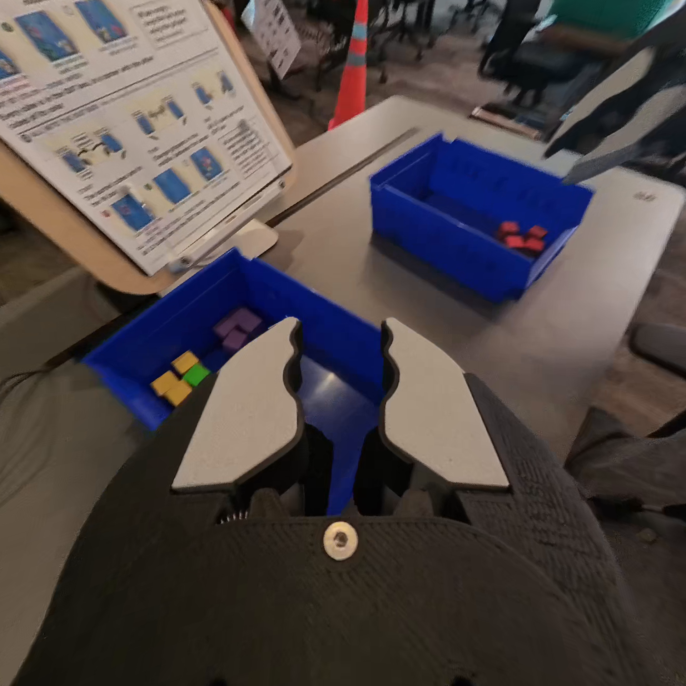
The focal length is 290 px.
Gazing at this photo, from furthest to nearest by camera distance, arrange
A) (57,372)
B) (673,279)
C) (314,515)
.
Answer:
(673,279)
(57,372)
(314,515)

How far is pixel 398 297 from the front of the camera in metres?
0.465

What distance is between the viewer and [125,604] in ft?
0.140

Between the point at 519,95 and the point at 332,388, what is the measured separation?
256.6 cm

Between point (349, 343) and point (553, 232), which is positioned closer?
point (349, 343)

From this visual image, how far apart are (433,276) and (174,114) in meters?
0.414

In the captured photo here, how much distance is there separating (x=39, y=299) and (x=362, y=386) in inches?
21.23

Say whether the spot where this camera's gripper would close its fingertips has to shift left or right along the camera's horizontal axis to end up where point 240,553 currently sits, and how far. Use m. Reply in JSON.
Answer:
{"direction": "left", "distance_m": 0.016}

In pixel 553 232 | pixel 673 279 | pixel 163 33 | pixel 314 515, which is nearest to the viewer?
pixel 314 515

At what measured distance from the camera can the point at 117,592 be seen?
0.046m

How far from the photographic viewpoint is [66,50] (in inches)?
10.91

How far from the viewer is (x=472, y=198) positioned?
22.13 inches

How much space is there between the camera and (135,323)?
0.319 meters

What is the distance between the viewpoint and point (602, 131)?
29.7 cm

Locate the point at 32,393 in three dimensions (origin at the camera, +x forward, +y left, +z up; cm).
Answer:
(38.4, 41.4, -6.7)

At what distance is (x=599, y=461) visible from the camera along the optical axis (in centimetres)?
36.5

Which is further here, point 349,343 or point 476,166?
point 476,166

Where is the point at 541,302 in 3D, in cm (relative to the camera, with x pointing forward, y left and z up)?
(45.7, -31.4, 6.4)

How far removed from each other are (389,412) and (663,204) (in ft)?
2.827

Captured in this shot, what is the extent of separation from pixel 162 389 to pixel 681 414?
842 mm

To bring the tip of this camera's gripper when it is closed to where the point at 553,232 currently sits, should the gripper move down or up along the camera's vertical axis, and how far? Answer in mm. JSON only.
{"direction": "up", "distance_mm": 184}

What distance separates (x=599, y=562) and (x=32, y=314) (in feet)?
2.195

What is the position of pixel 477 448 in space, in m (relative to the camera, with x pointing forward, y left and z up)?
(0.069, -0.032, -0.025)

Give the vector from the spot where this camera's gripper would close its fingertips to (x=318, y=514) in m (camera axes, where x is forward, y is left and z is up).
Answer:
(0.163, 0.025, -0.193)

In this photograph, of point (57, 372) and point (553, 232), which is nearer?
point (57, 372)

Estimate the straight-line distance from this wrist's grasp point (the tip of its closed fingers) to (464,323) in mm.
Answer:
350

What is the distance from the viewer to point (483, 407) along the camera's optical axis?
8.0cm
